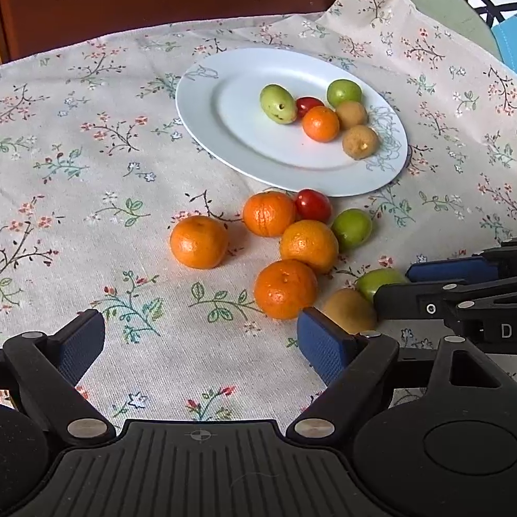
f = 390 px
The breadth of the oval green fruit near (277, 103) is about four centimetres.
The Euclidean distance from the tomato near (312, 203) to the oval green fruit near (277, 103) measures eleven centimetres.
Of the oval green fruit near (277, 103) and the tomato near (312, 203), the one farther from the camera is the oval green fruit.
